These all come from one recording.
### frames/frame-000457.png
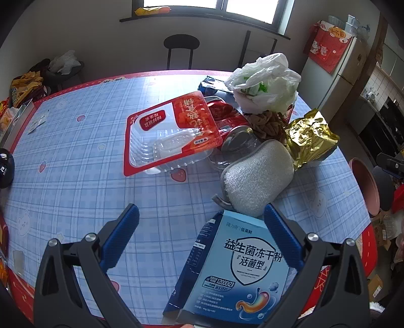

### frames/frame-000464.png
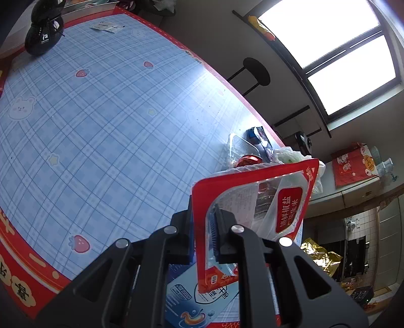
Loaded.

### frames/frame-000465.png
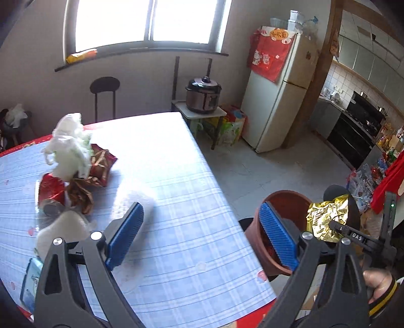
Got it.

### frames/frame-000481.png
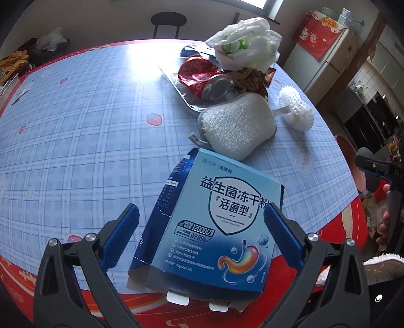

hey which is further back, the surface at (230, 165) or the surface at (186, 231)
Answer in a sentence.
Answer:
The surface at (230, 165) is further.
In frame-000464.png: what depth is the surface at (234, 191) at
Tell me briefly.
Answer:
Roughly 0.103m.
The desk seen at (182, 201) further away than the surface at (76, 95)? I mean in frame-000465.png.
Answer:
no
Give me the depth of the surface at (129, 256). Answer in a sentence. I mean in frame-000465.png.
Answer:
Its depth is about 0.216m.
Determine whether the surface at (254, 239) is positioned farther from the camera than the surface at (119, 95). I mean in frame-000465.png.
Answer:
no
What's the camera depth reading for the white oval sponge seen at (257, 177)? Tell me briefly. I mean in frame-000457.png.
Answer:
About 0.222m.
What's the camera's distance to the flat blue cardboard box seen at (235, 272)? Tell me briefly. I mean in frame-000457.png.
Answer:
Somewhere near 0.144m.
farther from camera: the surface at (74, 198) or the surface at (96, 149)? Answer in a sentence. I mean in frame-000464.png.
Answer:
I think the surface at (96, 149).
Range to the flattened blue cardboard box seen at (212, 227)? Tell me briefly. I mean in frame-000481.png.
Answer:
Maybe 0.137m.
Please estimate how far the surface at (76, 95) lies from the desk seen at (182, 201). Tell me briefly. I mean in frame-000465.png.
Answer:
About 1.281m apart.
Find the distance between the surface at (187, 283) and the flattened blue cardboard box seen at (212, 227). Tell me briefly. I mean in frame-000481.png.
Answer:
approx 0.060m
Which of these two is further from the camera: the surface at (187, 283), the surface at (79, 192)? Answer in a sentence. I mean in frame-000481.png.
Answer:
The surface at (79, 192) is deeper.
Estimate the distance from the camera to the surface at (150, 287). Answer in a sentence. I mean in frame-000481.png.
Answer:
That's 0.109m.
